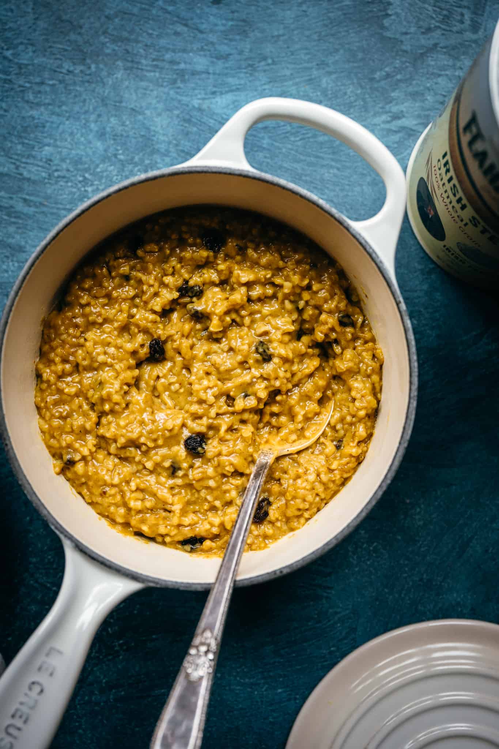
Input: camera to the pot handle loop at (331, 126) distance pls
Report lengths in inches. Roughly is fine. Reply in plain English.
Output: The z-distance from the camera to the pot handle loop at (331, 126) is 15 in.
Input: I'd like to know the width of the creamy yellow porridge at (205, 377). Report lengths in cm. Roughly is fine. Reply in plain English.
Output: The creamy yellow porridge at (205, 377) has a width of 17 cm.
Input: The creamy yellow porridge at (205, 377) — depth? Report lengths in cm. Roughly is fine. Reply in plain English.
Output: The depth of the creamy yellow porridge at (205, 377) is 41 cm.
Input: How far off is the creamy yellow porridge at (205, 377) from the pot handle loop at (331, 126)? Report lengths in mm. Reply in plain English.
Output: A straight line from the pot handle loop at (331, 126) to the creamy yellow porridge at (205, 377) would be 133 mm long.
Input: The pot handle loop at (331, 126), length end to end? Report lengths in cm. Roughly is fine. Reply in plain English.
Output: The true length of the pot handle loop at (331, 126), not its pixel size, is 9 cm.
